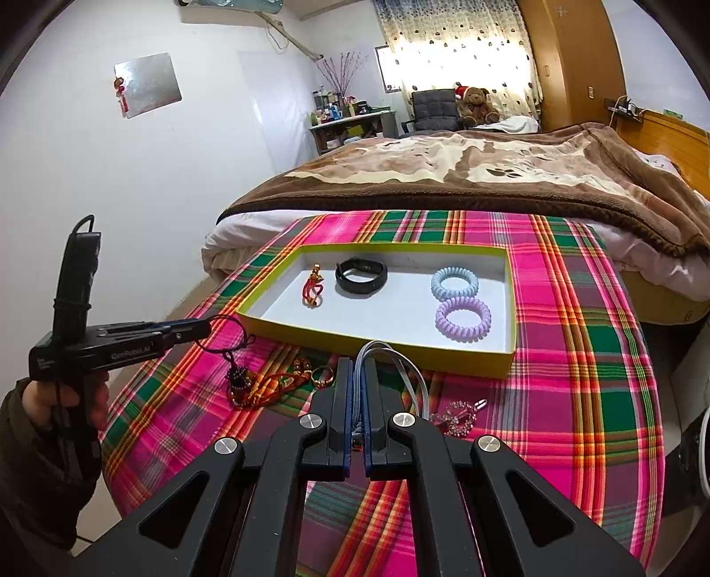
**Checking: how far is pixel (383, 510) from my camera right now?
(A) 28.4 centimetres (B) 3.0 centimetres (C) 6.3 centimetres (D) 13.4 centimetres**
D

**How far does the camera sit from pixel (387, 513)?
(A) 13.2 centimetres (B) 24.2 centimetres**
A

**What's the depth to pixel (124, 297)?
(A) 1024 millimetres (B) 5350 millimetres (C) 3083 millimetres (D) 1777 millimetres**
A

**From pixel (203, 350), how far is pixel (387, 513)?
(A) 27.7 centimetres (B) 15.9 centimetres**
A

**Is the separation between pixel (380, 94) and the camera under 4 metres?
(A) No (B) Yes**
B

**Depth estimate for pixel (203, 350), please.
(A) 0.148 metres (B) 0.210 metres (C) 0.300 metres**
C

